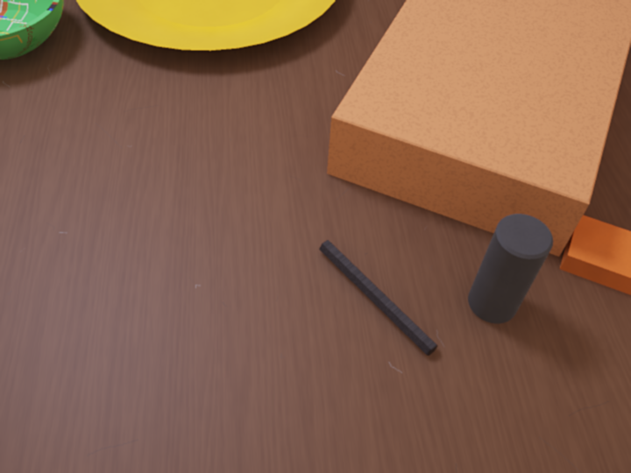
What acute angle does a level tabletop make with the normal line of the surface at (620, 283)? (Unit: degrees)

0

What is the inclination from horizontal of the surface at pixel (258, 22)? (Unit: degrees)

21

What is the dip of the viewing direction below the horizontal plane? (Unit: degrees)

53

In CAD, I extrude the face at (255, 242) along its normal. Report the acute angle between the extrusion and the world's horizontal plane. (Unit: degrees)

90

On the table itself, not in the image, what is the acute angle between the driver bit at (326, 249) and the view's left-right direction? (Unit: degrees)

50

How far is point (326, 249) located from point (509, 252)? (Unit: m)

0.09

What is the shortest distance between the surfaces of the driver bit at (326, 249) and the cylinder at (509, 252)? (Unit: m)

0.03

